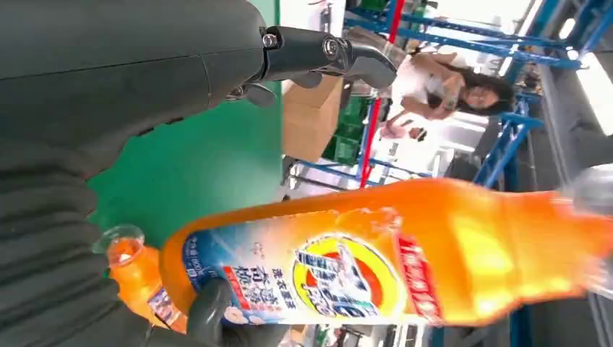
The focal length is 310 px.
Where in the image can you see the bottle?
(376,267)

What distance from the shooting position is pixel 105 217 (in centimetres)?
39.9
